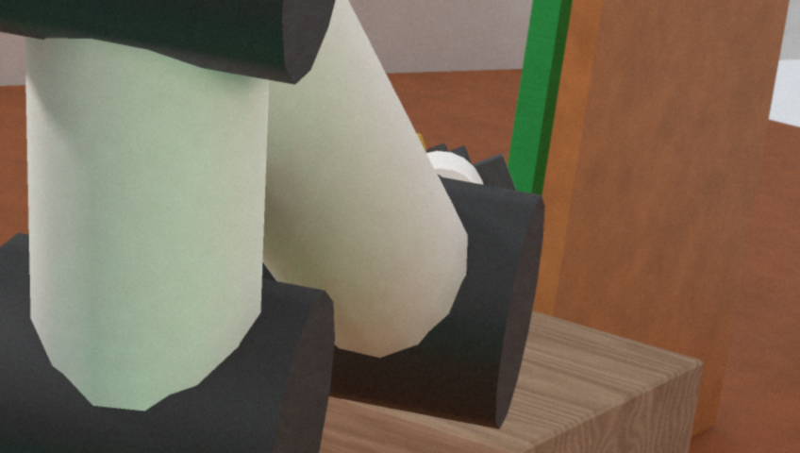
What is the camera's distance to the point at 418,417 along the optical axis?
2853 mm

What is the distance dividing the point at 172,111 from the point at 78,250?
0.070 meters

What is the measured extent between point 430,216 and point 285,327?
0.197 m

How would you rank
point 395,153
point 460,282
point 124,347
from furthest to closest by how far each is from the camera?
point 460,282, point 395,153, point 124,347

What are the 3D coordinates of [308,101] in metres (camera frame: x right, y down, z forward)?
(-0.032, -0.044, 1.119)

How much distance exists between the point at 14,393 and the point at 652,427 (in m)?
2.005

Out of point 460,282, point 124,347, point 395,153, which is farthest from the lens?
point 460,282

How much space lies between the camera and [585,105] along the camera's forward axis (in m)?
3.246

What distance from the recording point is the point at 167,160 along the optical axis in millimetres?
1037

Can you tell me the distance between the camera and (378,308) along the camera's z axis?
132.9 cm

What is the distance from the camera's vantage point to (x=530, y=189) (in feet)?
11.517

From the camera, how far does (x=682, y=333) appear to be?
3640mm

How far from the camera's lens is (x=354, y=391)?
141.4 centimetres

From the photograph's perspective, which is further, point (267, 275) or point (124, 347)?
point (267, 275)

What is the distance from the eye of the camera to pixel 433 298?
1354 mm

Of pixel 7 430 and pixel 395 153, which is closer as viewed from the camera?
pixel 7 430

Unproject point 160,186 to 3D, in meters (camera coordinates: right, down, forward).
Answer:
(-0.078, -0.013, 1.042)

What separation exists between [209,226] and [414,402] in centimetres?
36.5

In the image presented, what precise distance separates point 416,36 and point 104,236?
4.424m

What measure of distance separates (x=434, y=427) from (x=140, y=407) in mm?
1750

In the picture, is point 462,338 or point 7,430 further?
point 462,338

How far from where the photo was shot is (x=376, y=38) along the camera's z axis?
541.3cm

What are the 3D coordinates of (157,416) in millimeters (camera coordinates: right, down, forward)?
(-84, 66, 1100)
